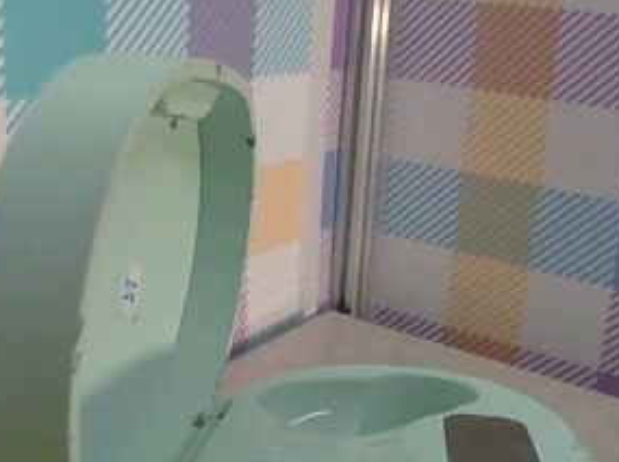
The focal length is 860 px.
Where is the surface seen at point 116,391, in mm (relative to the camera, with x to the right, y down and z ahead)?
(-18, 15, 83)

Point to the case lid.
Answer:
(96,302)

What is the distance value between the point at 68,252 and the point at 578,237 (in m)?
0.832

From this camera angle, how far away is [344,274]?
98.0 cm

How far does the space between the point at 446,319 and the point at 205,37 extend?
0.416m

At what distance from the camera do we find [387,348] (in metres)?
0.847

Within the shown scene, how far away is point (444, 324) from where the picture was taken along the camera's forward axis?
949 mm

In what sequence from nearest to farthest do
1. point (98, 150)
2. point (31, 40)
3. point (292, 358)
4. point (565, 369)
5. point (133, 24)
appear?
point (98, 150) < point (31, 40) < point (133, 24) < point (292, 358) < point (565, 369)

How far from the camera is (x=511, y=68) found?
84.4 centimetres

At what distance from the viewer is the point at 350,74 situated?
918mm

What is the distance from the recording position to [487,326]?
3.011ft

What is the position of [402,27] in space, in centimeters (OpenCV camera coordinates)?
(10.1, -21.9, 90.4)

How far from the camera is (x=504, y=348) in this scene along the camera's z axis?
2.987 feet

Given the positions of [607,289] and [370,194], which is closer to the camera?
[607,289]

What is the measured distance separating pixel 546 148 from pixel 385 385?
78.4 centimetres

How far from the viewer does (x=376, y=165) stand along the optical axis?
0.946 metres

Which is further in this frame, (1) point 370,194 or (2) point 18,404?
(1) point 370,194
